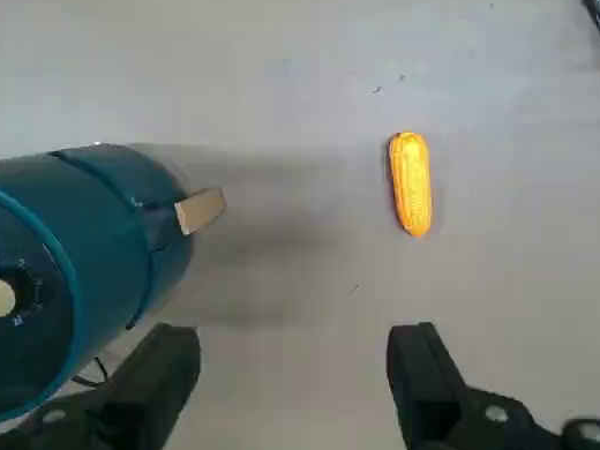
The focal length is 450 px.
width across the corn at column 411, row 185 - 5 centimetres
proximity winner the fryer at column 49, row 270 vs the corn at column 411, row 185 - The fryer
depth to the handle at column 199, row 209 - 51 centimetres
